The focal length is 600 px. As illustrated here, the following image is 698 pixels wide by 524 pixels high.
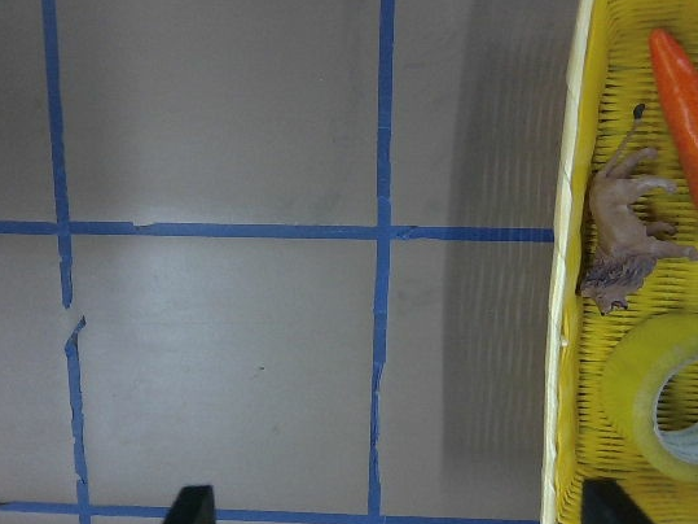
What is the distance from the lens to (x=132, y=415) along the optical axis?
483 millimetres

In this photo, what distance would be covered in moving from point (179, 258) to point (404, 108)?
7.96 inches

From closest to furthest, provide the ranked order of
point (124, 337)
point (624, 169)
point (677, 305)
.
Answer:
point (624, 169) → point (677, 305) → point (124, 337)

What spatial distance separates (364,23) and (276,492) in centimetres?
36.7

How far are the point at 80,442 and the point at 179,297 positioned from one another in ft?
0.498

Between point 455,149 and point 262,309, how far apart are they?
187 millimetres

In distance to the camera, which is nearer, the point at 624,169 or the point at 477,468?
the point at 624,169

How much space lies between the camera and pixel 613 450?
0.459 meters

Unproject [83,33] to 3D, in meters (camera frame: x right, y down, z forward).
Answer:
(-0.190, -0.164, 0.435)

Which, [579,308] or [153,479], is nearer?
[579,308]

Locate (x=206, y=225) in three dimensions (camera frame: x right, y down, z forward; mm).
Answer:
(-107, -28, 454)

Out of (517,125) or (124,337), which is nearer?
(517,125)

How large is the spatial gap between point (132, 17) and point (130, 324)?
22.7 cm

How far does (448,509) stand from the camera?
48.5cm

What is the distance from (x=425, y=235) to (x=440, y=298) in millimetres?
50

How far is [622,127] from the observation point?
420 millimetres

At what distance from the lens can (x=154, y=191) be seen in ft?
1.482

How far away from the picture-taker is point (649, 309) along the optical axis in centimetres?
44.3

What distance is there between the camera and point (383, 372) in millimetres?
468

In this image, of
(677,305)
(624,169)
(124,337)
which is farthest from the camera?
(124,337)

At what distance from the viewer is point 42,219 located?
18.07 inches

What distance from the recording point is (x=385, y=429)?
0.475m

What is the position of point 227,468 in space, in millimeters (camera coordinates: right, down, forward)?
(-100, 169, 487)
